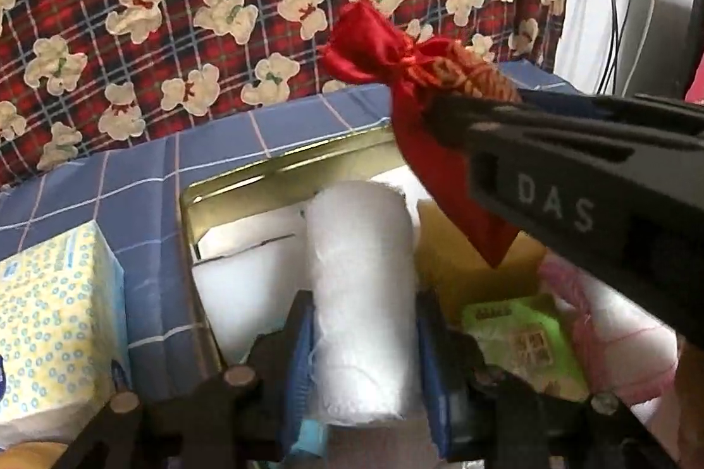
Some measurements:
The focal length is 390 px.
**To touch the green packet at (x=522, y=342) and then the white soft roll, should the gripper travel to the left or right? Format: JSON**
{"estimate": "left"}

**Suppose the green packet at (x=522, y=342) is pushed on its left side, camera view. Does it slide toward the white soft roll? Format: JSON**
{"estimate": "no"}

